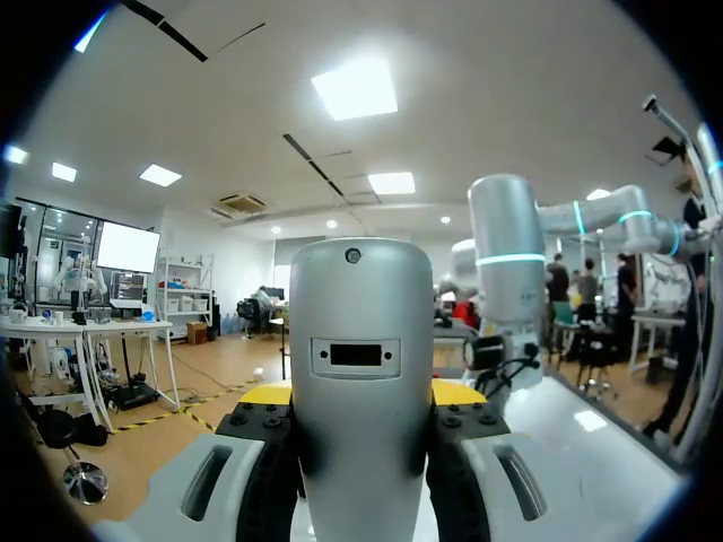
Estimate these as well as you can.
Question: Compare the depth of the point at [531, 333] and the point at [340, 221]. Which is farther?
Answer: the point at [340, 221]

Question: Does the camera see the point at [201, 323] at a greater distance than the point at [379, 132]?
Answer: yes

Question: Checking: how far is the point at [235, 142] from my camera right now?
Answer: 6.7 feet

